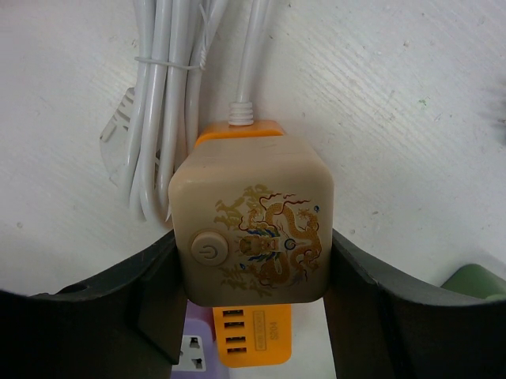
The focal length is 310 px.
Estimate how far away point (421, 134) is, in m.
0.177
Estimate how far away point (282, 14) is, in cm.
15.9
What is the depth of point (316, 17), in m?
0.159
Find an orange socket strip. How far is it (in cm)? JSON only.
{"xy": [254, 333], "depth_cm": 19.3}
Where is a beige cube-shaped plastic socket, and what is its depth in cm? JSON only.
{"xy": [251, 199], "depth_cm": 10.4}
